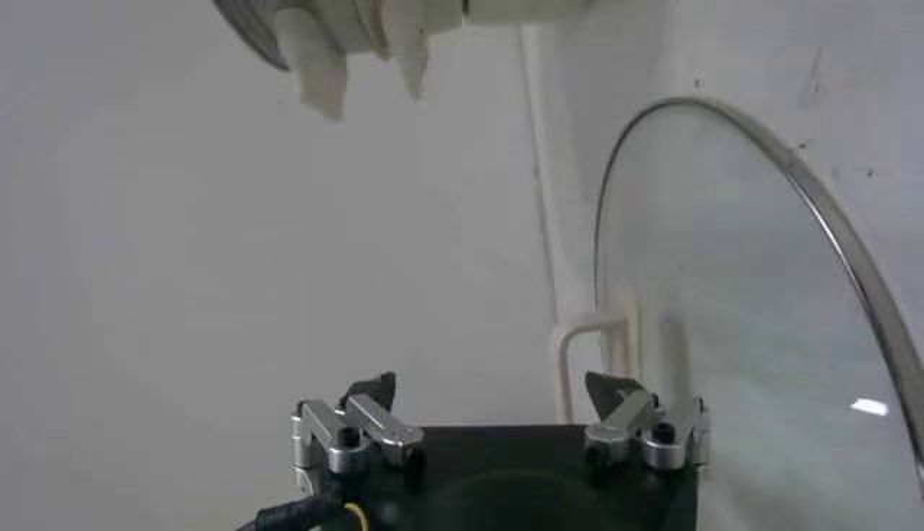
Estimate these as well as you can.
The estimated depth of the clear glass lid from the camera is 18.4 cm.
